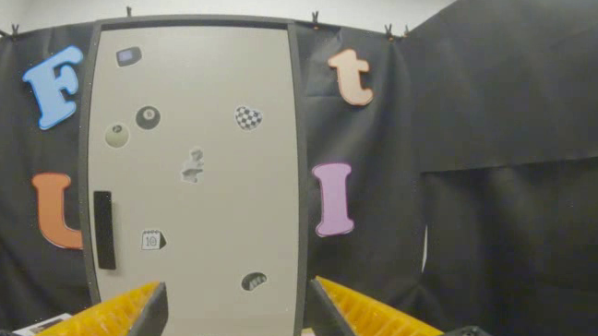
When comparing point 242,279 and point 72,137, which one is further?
point 72,137

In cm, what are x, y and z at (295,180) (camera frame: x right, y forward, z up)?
(-0.5, 49.0, -2.3)

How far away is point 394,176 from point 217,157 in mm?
935

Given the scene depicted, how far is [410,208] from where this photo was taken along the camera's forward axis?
1200 mm

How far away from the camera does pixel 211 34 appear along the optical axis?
456 mm

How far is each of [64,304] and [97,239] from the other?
0.775 metres

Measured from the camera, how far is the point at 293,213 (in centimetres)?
48.6

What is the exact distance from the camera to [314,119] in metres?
1.151

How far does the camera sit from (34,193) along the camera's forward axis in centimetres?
76.8

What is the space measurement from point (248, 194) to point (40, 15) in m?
1.628

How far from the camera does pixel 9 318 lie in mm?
629

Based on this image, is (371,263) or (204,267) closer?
(204,267)

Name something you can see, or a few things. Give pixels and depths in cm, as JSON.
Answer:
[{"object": "shoe cabinet", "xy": [196, 201], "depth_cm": 43.6}, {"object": "black vertical handle", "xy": [105, 230], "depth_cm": 37.8}]

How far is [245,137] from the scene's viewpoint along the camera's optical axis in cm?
46.8

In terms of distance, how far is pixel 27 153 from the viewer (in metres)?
0.766

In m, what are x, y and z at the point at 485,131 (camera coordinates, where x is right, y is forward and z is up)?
(0.609, 0.828, 0.132)

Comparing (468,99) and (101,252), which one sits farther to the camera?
(468,99)

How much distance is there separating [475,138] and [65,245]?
1.433 meters
